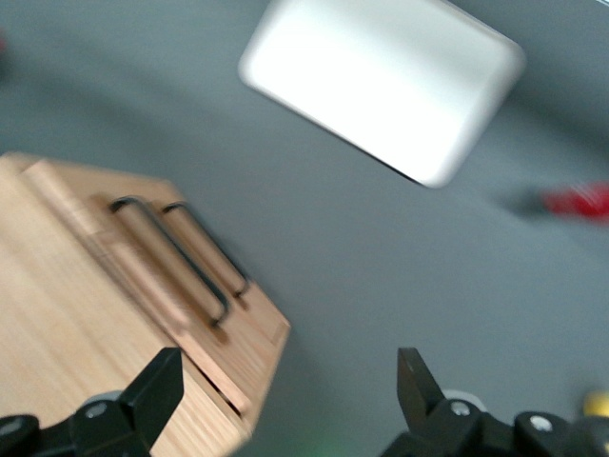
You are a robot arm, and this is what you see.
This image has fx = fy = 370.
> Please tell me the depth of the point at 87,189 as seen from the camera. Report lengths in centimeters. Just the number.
35.7
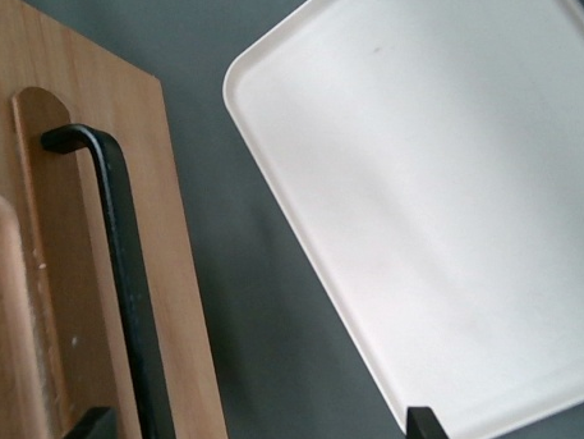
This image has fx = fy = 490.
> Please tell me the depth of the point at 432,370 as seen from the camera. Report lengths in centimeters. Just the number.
39.6
